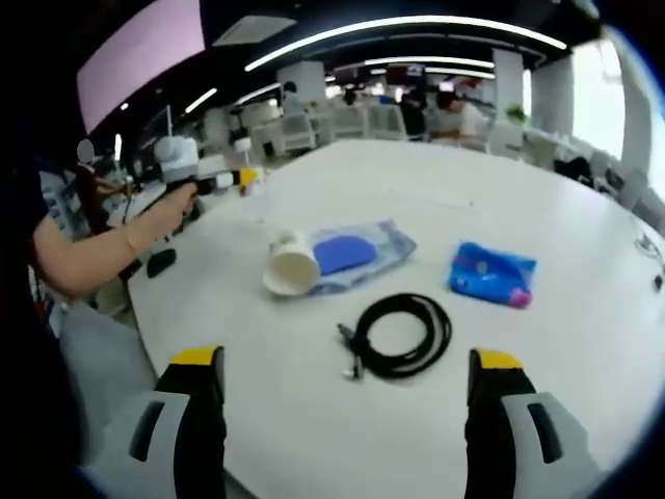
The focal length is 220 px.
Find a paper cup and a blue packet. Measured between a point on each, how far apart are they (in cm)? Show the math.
Paper cup: at (292, 264), depth ≈ 26.8 cm
Blue packet: at (491, 274), depth ≈ 25.5 cm
Offset in the image plane ≈ 27.1 cm
Depth offset = 26.8 − 25.5 = 1.3 cm
Straight-line distance = √(offset in the image plane² + depth offset²) = √(27.1² + 1.3²) = 27.1 cm
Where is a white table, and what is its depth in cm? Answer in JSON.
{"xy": [499, 198], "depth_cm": 44.0}
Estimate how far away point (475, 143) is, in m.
1.702
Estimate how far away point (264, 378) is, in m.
0.207
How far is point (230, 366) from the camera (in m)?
0.219
